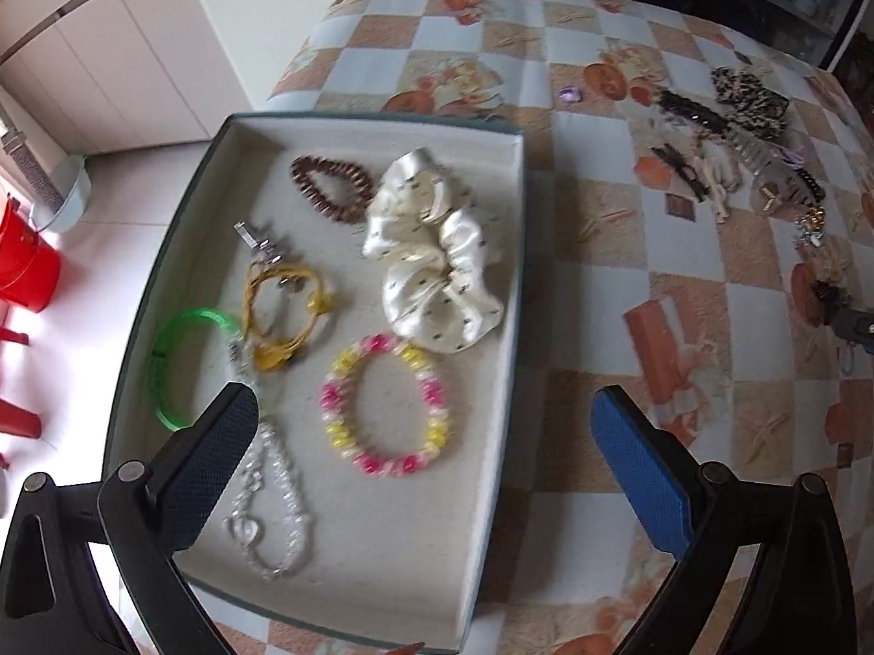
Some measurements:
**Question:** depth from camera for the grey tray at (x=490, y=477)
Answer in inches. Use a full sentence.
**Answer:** The grey tray at (x=490, y=477) lies at roughly 6.4 in from the camera.

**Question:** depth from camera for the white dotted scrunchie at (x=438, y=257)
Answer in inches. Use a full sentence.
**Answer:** The white dotted scrunchie at (x=438, y=257) lies at roughly 8.2 in from the camera.

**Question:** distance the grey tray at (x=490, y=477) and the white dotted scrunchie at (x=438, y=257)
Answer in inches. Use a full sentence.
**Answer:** The vector from the grey tray at (x=490, y=477) to the white dotted scrunchie at (x=438, y=257) has a length of 4.4 in.

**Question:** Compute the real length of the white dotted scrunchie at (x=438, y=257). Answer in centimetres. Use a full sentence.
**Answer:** Physically, the white dotted scrunchie at (x=438, y=257) is about 10.1 cm in length.

